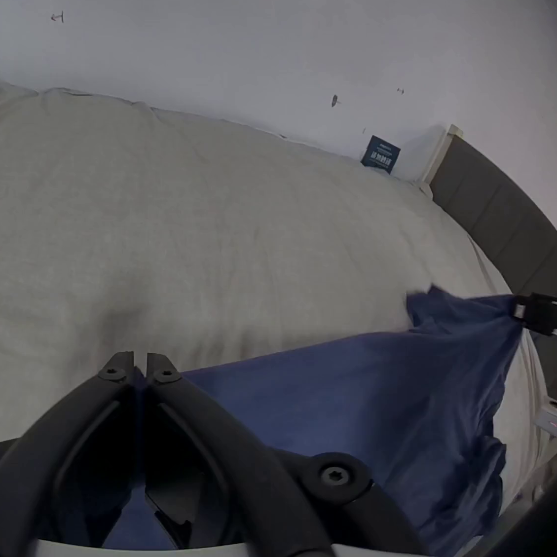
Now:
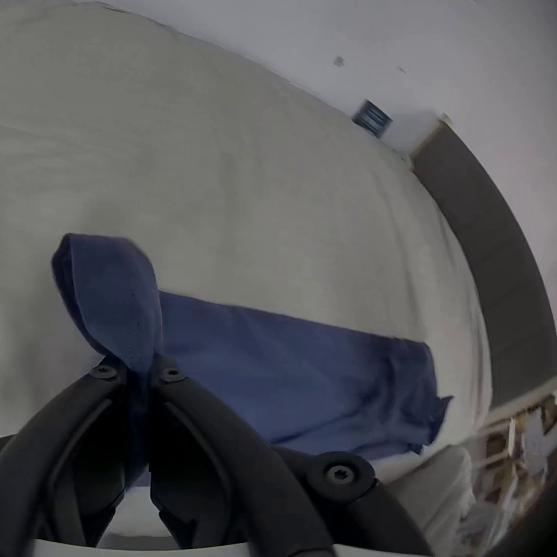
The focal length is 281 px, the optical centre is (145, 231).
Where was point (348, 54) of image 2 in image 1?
[341, 90]
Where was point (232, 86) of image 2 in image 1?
[221, 173]
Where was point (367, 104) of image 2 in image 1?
[374, 141]
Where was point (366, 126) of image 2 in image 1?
[376, 164]
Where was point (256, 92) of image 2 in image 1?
[251, 172]
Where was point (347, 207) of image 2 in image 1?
[385, 310]
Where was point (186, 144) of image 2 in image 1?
[164, 309]
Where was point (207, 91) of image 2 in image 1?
[190, 193]
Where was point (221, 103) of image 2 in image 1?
[211, 208]
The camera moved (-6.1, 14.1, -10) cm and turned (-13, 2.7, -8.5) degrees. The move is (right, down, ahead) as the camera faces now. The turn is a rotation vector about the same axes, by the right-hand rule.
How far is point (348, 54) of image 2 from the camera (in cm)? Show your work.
Same point in image 1: (341, 90)
Lens distortion: too large to triangulate
Estimated depth ≈ 76.1 cm
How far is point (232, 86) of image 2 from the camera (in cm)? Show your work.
Same point in image 1: (221, 173)
Lens distortion: too large to triangulate
Estimated depth ≈ 60.1 cm
